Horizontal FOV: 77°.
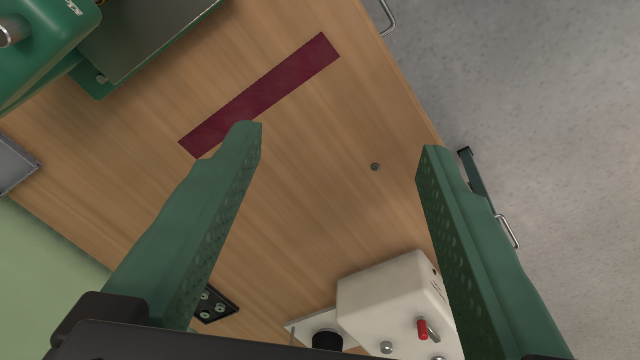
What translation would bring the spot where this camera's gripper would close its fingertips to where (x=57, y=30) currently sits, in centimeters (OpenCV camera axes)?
(-20.4, -10.0, 13.6)

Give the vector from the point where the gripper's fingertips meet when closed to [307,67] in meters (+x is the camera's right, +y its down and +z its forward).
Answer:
(-0.025, -0.137, 0.370)

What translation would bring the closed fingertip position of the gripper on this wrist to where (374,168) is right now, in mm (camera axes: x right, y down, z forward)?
(76, -6, 459)

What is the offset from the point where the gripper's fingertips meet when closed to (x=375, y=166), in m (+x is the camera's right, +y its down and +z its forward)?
(0.077, -0.009, 0.457)

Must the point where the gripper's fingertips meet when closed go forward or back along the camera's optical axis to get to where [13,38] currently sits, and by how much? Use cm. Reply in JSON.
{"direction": "forward", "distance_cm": 11.8}

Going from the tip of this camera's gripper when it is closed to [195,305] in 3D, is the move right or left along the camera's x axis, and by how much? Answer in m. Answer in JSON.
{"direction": "left", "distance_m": 0.038}

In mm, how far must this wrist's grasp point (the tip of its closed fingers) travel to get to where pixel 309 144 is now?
447

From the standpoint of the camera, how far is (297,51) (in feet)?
1.725

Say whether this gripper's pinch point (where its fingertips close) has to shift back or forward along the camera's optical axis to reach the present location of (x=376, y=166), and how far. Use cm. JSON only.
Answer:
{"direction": "forward", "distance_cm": 45.8}

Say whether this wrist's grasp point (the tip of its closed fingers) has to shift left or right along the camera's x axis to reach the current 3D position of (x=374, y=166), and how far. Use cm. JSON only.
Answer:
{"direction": "right", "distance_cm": 7.5}

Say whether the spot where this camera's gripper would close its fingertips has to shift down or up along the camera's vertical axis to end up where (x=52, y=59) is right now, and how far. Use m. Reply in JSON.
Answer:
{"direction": "up", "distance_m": 0.086}

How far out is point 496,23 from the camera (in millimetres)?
1305

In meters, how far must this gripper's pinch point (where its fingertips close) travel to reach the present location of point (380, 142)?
0.444

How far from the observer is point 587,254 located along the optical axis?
1.889m

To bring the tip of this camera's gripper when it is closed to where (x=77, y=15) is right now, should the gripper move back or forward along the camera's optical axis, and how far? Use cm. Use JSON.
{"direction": "forward", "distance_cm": 15.2}

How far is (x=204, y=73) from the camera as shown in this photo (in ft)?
1.820

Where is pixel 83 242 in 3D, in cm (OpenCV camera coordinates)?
(-45.3, 12.0, 77.9)
